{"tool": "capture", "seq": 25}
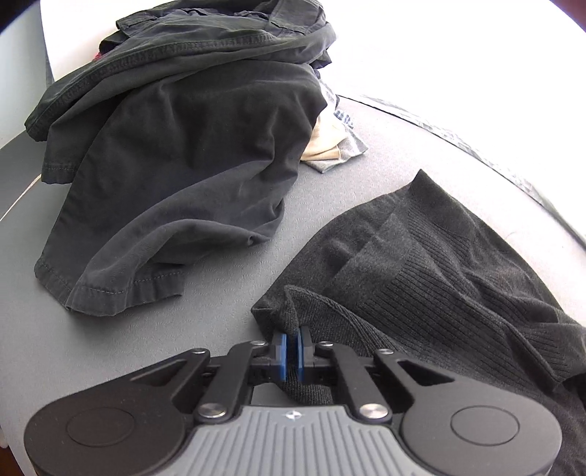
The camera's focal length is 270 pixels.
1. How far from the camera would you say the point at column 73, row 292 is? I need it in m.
0.151
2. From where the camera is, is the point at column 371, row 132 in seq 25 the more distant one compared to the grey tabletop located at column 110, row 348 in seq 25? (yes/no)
Yes.
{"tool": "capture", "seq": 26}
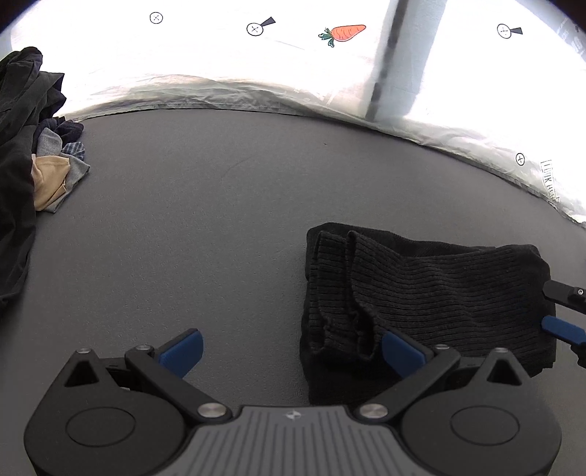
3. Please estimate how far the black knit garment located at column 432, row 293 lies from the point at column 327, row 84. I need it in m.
0.386
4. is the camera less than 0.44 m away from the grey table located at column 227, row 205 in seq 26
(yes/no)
Yes.
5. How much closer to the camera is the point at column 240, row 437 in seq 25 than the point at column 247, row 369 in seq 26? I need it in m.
0.145
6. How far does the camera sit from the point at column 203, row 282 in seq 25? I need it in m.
0.213
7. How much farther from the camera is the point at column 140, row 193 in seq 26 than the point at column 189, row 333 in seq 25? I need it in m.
0.098
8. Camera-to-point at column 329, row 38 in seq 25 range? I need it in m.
0.268
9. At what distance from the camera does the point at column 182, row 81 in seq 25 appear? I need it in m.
0.198
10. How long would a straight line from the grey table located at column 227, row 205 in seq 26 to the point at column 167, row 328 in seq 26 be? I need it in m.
0.146
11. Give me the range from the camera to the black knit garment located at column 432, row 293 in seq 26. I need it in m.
0.196
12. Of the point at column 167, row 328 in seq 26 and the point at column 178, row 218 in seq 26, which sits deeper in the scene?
point at column 178, row 218 in seq 26
